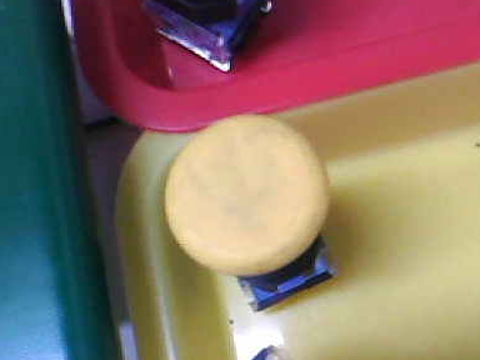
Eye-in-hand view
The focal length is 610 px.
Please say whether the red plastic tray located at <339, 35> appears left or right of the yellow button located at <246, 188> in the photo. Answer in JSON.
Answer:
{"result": "right"}
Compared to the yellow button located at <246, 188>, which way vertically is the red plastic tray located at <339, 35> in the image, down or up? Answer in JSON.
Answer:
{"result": "up"}
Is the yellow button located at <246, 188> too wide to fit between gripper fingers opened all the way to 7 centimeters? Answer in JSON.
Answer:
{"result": false}
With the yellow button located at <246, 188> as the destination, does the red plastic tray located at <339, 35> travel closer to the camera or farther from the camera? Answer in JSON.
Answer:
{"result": "closer"}
